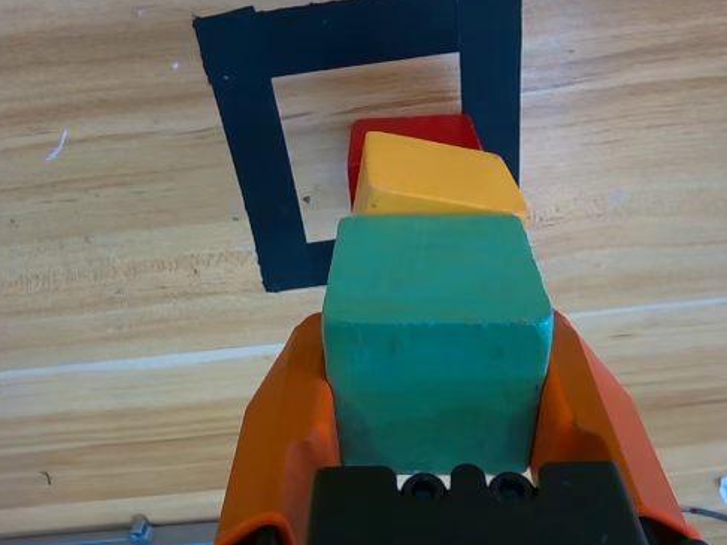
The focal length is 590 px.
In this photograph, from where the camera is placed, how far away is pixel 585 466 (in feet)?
0.25

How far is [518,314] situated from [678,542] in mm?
42

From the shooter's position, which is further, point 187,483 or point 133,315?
point 187,483

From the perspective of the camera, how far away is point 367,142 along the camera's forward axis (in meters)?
0.15

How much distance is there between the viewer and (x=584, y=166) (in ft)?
0.69

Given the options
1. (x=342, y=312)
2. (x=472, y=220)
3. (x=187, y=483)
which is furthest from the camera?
(x=187, y=483)

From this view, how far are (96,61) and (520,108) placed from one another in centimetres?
14.0

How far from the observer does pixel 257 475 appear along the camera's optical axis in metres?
0.09

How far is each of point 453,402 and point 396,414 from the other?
0.01 metres

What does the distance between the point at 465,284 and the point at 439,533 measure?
0.05m

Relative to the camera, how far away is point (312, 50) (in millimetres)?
192

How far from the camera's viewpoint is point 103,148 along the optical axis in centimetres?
21.1

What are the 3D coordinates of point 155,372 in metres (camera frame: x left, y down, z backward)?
(0.092, 0.045, -0.264)

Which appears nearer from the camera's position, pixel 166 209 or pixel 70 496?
pixel 166 209

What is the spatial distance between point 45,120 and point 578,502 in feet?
0.68

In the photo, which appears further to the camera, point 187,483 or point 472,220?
point 187,483

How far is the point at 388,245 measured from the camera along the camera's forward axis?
0.12 m

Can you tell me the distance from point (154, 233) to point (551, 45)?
0.514ft

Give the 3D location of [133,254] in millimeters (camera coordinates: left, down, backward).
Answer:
(89, -7, -233)

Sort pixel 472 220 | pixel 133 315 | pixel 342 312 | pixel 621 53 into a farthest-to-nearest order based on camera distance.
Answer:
pixel 133 315, pixel 621 53, pixel 472 220, pixel 342 312

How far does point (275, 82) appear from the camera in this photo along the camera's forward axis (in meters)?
0.20

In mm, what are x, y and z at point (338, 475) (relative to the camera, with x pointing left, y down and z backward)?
(3, 27, -77)

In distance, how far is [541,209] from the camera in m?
0.22
